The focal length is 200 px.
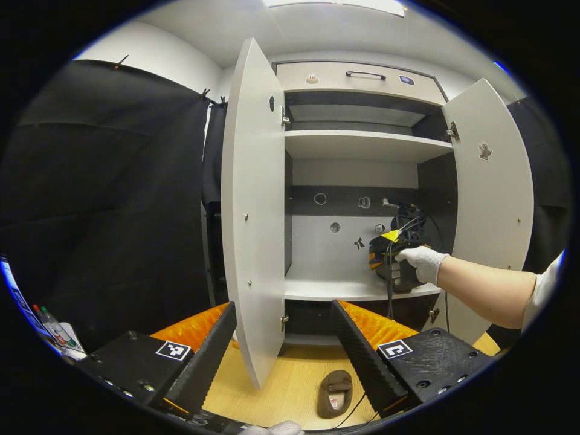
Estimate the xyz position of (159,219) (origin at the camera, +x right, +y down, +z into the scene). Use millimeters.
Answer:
(-628, 9, 782)

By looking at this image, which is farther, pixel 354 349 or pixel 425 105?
pixel 425 105

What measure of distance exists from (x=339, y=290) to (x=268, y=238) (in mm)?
283

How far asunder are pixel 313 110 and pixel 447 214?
0.58m

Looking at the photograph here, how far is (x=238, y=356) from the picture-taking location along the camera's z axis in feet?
1.53

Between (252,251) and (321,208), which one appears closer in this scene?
(252,251)

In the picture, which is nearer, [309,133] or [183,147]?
[309,133]

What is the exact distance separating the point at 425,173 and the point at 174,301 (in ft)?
4.44

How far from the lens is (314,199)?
717mm

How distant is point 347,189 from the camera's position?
69.2cm

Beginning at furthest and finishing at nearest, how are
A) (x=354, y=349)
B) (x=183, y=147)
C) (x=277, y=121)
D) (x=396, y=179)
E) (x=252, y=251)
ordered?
(x=183, y=147) → (x=396, y=179) → (x=277, y=121) → (x=252, y=251) → (x=354, y=349)

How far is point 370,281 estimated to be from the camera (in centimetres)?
51.8

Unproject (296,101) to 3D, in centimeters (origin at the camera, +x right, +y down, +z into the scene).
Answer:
(2.2, -41.0, 49.9)

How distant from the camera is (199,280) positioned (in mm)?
1032

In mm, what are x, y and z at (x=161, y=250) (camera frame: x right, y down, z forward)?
(-633, 181, 785)

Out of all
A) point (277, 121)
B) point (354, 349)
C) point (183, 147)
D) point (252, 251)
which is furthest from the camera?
point (183, 147)

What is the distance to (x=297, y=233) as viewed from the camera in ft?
2.44

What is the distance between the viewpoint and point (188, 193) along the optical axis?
956mm

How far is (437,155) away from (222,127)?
1155mm

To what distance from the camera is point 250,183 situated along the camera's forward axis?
0.25 meters

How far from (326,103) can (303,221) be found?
0.49 meters

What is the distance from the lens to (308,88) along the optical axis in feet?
1.40

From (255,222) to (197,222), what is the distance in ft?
2.99
